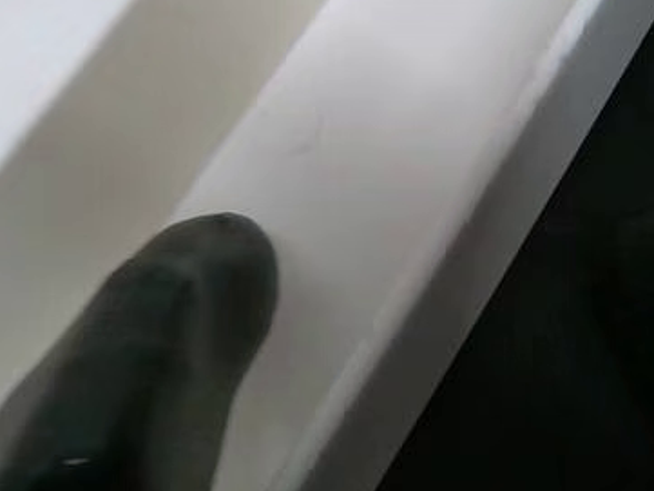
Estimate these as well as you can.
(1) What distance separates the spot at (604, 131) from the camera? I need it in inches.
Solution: About 4.3 inches.
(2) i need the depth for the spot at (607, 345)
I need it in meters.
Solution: About 0.094 meters.
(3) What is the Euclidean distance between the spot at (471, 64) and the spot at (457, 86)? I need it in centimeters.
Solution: About 0.5 centimeters.
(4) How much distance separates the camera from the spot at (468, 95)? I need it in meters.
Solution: About 0.125 meters.
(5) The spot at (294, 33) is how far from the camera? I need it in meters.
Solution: About 0.151 meters.
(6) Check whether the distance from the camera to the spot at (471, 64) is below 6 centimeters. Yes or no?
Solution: No.
